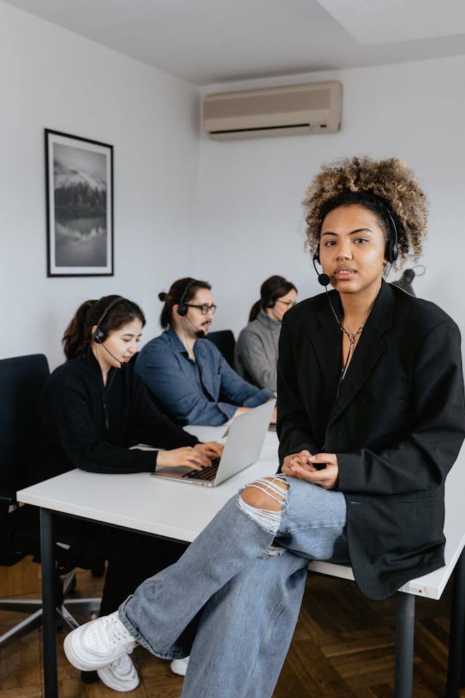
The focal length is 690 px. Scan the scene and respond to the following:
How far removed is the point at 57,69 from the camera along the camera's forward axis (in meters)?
3.49

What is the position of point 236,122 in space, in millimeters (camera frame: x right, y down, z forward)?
(26, -1457, 4451)

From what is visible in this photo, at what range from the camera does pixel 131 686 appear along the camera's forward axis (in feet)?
6.98

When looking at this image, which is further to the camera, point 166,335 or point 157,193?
point 157,193

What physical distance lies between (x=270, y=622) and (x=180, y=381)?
57.0 inches

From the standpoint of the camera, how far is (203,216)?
15.9 ft

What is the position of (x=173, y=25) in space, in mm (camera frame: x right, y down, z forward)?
(-292, -1609, 3472)

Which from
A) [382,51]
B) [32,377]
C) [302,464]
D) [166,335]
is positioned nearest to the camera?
[302,464]

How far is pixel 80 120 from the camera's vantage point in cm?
367

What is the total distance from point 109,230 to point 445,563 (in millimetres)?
2971

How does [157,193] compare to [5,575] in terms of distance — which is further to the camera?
[157,193]

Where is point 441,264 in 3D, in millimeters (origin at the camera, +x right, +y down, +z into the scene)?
(1251, -507, 4111)

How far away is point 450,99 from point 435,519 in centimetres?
322

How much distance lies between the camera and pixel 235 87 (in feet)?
15.0

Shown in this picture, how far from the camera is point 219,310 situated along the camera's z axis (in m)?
4.85

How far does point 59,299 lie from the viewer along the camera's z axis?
11.8ft

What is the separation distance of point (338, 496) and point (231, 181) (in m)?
3.60

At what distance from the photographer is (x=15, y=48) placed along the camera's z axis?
10.6 ft

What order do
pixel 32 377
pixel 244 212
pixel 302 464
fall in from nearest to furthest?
1. pixel 302 464
2. pixel 32 377
3. pixel 244 212

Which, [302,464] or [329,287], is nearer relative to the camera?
[302,464]

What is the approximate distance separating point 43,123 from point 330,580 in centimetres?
256

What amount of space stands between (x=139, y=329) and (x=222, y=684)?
1.24 meters

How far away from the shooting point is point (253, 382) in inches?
146
